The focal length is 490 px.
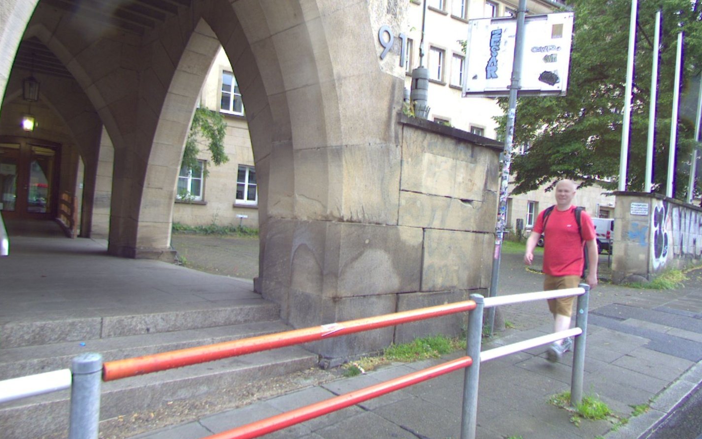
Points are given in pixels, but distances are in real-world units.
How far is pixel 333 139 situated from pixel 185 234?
50.2 ft

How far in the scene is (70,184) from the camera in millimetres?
14790

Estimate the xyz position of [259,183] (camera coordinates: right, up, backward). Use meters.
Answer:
(-0.99, 0.37, -5.19)

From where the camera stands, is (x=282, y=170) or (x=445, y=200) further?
(x=445, y=200)

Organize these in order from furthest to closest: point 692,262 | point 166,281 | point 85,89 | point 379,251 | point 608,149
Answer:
point 608,149, point 692,262, point 85,89, point 166,281, point 379,251

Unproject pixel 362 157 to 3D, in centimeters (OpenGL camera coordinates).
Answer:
(9, 52, -429)

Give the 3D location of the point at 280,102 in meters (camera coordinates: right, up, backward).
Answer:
(-0.69, 1.09, -4.70)

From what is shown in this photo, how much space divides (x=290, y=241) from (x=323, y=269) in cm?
60

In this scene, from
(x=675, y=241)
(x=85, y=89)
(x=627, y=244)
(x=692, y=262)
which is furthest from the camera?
(x=692, y=262)

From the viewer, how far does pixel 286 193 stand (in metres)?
4.66

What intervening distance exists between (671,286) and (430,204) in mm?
7872

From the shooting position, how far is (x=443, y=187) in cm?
514

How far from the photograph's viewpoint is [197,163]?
8012 millimetres

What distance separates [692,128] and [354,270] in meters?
16.7

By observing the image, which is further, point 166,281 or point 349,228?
point 166,281

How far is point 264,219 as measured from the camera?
5028 millimetres

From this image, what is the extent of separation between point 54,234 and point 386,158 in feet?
31.2

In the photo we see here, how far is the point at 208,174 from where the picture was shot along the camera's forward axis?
8.70 m

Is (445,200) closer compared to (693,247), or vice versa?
(445,200)

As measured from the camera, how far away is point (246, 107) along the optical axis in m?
5.45

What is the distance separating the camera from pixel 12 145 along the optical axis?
1642 cm

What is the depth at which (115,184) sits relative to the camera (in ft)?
25.9

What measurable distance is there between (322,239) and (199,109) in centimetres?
509
